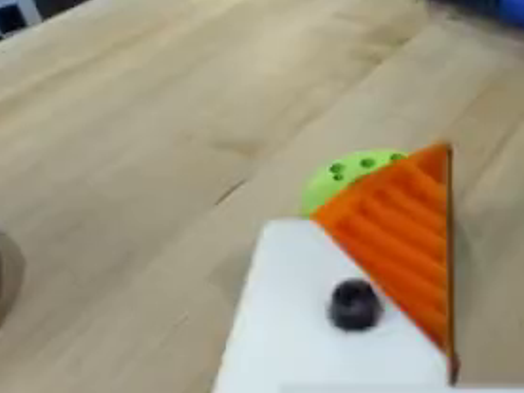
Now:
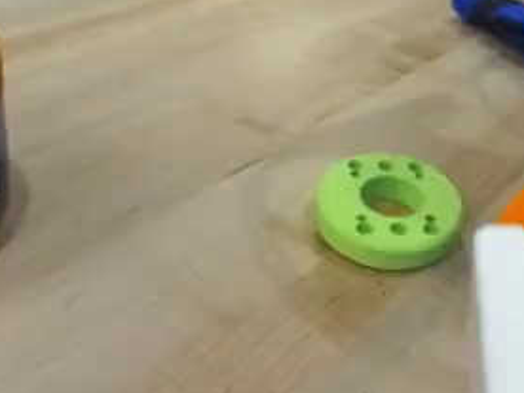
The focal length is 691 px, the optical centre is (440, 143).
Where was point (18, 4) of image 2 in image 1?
out of view
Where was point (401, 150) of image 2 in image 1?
[384, 142]
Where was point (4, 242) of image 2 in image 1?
[6, 314]
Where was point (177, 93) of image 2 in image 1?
[154, 131]
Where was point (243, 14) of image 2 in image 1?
[209, 36]
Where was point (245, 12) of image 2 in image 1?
[210, 33]
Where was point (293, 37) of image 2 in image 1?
[261, 49]
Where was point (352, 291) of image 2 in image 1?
hidden
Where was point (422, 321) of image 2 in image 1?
hidden
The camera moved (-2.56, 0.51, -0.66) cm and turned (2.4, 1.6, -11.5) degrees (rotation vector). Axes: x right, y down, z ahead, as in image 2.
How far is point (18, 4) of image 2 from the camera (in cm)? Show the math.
Match in image 1: out of view, so can't triangulate
Estimated depth ~ 56.5 cm
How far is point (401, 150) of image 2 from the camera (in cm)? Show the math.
Match in image 1: (384, 142)
Lens distortion: small
Without the rotation = (384, 142) rotated by (-2.4, -1.6, 11.5) degrees = (363, 158)
Shift in x = 363 - 401 = -38 px
Pixels from centre = 363 - 440 = -77 px
Depth = (focal length * move right - pixels from centre * move ahead) / shift = (691 * (-2.56) - (-77) * (-0.66)) / (-38) = (-1768.96 - 50.82) / (-38) = -1819.78 / (-38) = 47.9 cm
